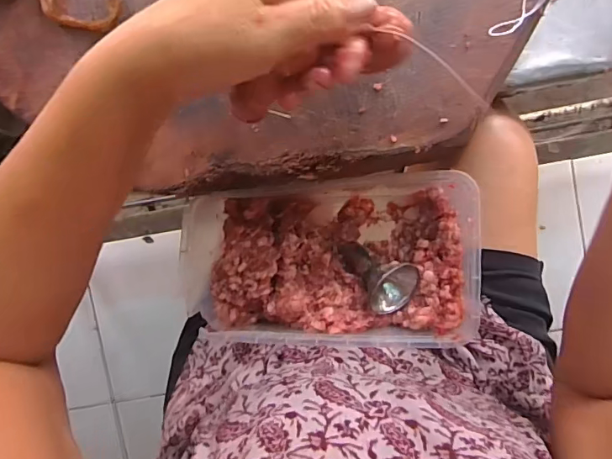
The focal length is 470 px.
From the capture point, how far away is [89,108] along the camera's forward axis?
232 mm

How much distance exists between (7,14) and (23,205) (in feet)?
0.673

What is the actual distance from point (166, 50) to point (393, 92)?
19.9 cm

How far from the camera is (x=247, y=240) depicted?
1.444 ft

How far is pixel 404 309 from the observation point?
1.466 feet

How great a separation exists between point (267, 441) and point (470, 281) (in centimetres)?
22.5

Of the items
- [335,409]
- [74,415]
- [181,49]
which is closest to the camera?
[181,49]

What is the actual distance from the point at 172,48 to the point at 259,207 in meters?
0.245

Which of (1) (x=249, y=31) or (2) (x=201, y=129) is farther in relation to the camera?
(2) (x=201, y=129)

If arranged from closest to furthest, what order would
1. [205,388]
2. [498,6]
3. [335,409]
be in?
[335,409] < [498,6] < [205,388]

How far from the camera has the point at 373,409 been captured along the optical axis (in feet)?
1.034

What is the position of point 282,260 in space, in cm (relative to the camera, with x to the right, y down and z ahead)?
(-2.2, 3.0, 45.8)

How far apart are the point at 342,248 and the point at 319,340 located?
105 millimetres

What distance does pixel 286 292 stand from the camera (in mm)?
442

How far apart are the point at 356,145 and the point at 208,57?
17.1 cm

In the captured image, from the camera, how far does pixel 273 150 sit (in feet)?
1.211

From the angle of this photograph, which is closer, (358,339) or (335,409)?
(335,409)

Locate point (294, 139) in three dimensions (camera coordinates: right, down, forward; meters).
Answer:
(-0.008, -0.070, 0.368)

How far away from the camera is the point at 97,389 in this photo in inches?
46.03

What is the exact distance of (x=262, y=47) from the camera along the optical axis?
0.718 feet

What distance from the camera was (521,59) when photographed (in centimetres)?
44.2

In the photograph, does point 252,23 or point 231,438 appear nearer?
point 252,23

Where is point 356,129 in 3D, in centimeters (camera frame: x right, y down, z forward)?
(3.9, -7.7, 36.4)
